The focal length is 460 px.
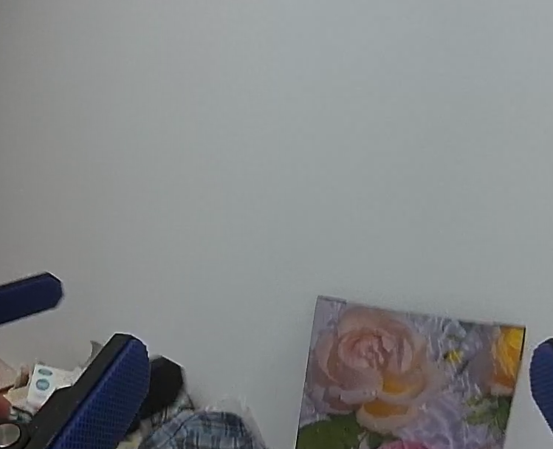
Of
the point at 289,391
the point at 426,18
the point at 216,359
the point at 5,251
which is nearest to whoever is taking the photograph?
the point at 426,18

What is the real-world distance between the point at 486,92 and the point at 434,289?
0.901ft

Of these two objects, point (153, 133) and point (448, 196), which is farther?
point (153, 133)

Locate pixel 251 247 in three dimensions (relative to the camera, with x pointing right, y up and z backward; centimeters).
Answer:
(-4.0, -3.7, -72.0)

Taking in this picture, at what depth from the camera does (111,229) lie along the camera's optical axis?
887mm

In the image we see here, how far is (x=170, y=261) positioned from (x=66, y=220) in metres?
0.343

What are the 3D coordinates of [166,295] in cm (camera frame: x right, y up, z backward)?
(-20.4, -13.1, -81.5)

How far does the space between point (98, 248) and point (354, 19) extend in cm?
67.2

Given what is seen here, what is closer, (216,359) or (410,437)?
(410,437)

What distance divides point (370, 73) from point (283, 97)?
5.63 inches

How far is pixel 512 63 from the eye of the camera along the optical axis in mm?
513

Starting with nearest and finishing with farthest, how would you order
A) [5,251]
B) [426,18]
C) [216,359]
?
[426,18] < [216,359] < [5,251]

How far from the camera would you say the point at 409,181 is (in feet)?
1.942

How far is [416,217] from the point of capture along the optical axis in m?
0.588

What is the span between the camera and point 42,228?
1024 mm

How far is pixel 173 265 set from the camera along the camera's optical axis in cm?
80.2

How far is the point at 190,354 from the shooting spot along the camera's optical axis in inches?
31.15

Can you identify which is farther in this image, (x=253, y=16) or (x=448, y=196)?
(x=253, y=16)

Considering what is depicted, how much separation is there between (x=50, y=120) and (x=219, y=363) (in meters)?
0.708

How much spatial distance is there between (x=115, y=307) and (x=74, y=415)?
2.861 feet

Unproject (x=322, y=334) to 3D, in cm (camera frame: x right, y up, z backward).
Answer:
(6.4, -15.8, -63.9)

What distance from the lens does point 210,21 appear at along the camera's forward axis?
0.749 m

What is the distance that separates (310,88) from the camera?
660 mm
